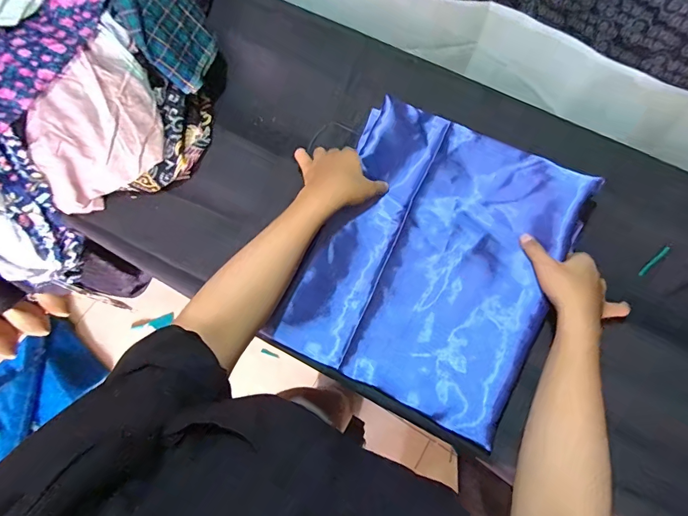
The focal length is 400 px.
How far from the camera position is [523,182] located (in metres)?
0.517

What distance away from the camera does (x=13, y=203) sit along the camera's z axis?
1.620 ft

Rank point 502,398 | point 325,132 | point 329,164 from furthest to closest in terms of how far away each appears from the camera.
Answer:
point 325,132
point 329,164
point 502,398

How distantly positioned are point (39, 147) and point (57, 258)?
17.1 cm

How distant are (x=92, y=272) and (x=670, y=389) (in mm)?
924

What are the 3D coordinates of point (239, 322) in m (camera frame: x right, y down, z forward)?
(-0.105, 0.065, 0.400)

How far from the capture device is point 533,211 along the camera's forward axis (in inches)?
19.60

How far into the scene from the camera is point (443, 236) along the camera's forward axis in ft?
1.655

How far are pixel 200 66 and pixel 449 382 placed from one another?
20.20 inches

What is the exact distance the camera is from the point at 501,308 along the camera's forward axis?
0.464 m

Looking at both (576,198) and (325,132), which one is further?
(325,132)

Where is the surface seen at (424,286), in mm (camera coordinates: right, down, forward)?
(97, 34, 481)

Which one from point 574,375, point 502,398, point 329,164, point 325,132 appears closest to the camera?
point 574,375

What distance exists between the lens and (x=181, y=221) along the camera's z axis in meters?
0.547

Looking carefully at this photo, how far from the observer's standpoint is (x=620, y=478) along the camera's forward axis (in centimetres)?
51.7

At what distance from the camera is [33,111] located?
46.8 centimetres

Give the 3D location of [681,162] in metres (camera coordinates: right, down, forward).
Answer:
(0.606, -0.171, 0.713)

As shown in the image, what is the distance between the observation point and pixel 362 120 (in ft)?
1.910

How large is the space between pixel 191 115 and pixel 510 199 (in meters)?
0.440

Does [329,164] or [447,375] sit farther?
[329,164]

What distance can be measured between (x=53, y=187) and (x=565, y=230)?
0.638 m

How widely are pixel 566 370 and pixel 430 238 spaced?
0.207 metres
